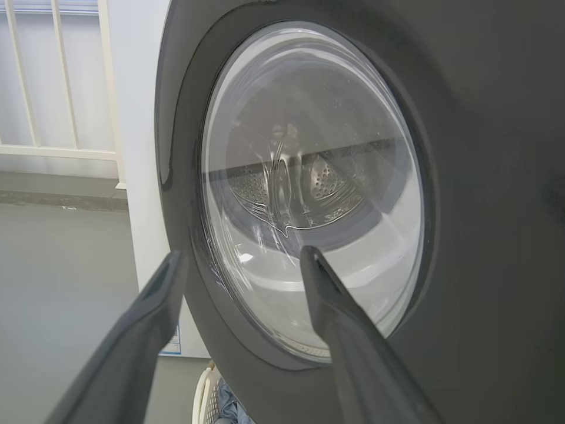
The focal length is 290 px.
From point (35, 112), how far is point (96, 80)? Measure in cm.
30.0 cm

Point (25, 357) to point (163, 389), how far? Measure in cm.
31.5 cm

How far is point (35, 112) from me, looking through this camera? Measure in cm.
104.8 cm

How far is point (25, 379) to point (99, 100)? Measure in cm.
95.8 cm

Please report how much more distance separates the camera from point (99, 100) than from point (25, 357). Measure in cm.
49.6 cm

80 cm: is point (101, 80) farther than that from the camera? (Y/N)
Y

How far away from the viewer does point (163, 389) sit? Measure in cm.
55.0 cm

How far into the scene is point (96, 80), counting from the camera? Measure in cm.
102.1 cm

